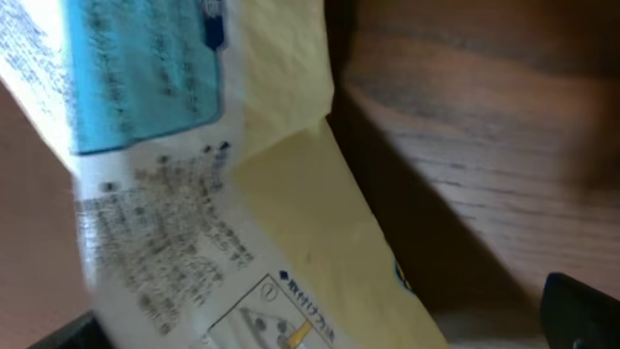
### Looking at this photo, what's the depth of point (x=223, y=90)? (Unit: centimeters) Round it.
It's about 8cm away.

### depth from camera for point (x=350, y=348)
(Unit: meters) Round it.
0.10m.

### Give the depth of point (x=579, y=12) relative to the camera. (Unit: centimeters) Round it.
Around 9cm.

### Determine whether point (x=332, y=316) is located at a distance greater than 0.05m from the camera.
yes

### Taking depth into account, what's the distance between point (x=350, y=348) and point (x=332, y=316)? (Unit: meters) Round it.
roughly 0.01m

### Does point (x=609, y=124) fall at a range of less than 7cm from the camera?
no

